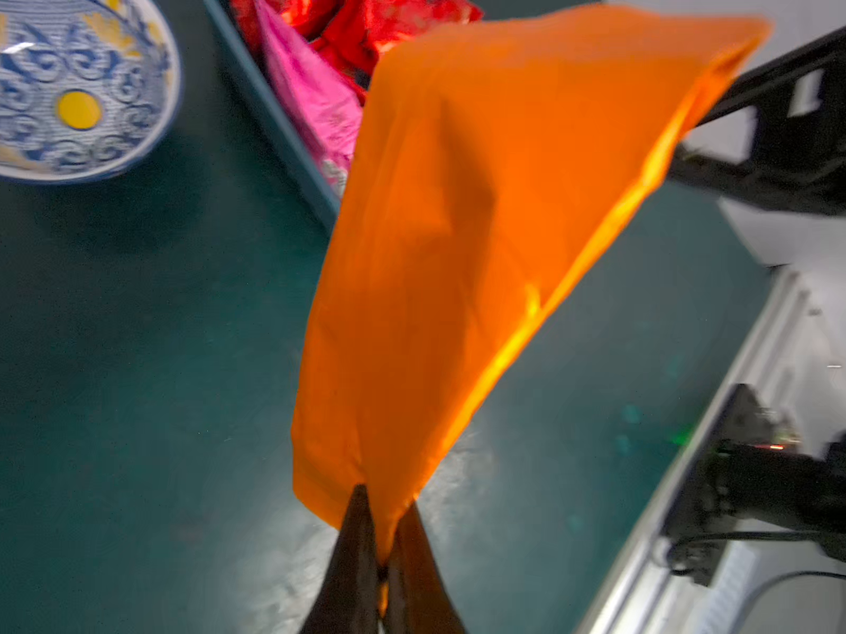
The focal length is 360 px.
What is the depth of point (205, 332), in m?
0.220
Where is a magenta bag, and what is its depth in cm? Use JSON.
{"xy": [316, 98], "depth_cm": 17.8}
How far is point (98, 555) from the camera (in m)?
0.189
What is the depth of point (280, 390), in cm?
23.1
